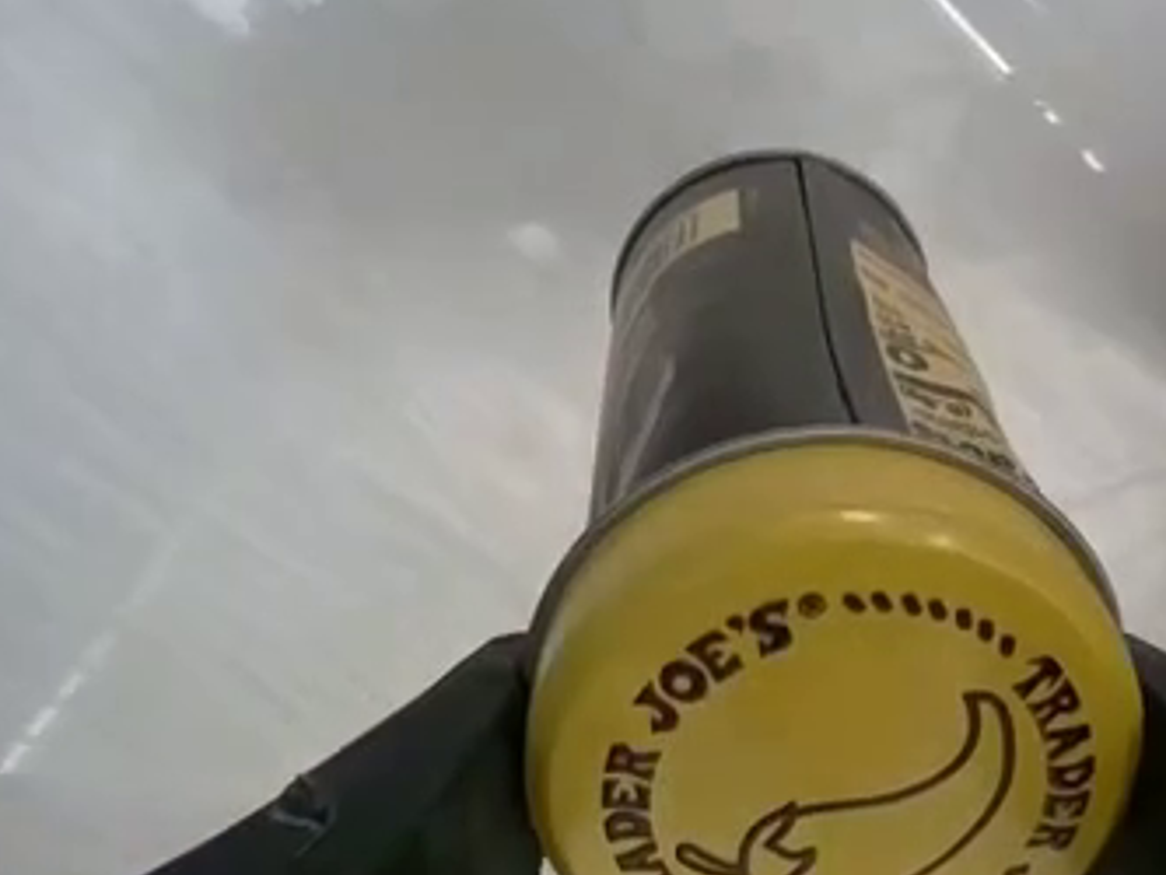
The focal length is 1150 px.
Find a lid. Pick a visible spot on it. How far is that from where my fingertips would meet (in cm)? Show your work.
Where the fingertips would meet: at (837, 698), depth ≈ 10.9 cm
Lid: at (838, 705), depth ≈ 8.3 cm
Ahead = object depth - fingertip depth = 8.3 - 10.9 = -2.6 cm
Right of the fingertips ≈ -0.2 cm
Down from the fingertips ≈ -0.4 cm
Distance = √(ahead² + right² + down²) = √((-2.6)² + (-0.2)² + (-0.4)²) = 2.6 cm
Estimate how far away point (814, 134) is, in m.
0.231
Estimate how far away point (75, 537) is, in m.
0.244
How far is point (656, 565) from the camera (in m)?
0.081
